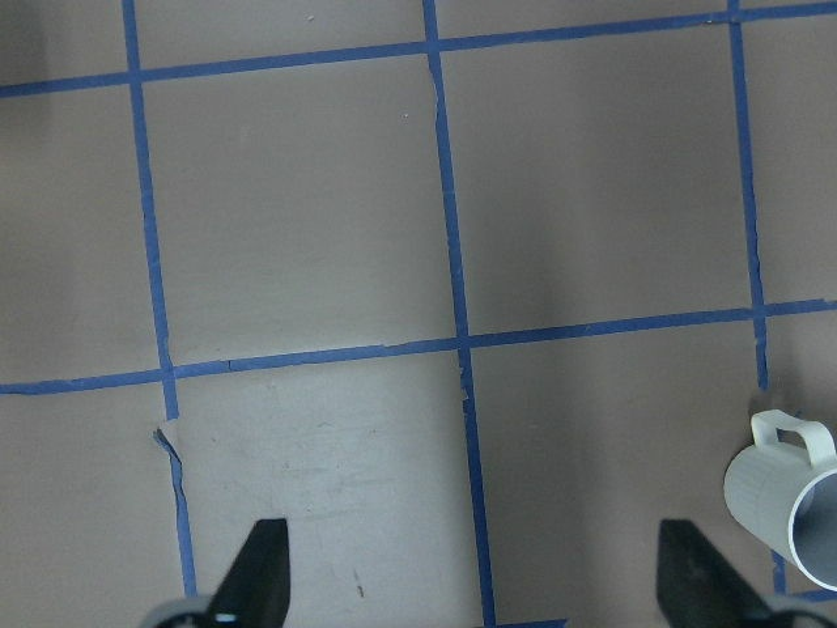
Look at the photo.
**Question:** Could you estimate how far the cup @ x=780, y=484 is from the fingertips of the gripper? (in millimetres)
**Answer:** 360 mm.

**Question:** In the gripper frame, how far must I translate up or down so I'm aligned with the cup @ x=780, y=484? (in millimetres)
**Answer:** 90 mm down.

